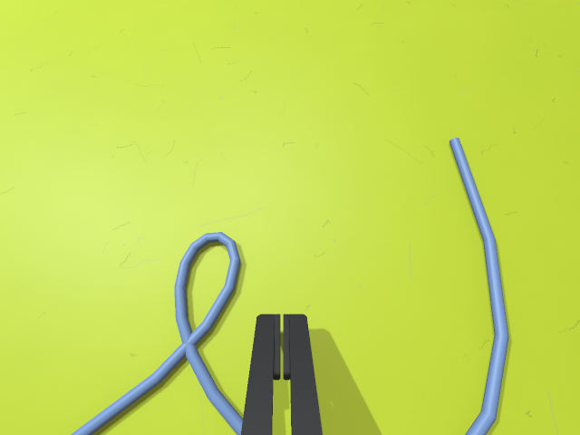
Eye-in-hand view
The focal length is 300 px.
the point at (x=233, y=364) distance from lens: 0.123m
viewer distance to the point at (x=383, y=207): 0.149m
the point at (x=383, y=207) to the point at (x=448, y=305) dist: 0.052m
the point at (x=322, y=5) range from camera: 0.211m
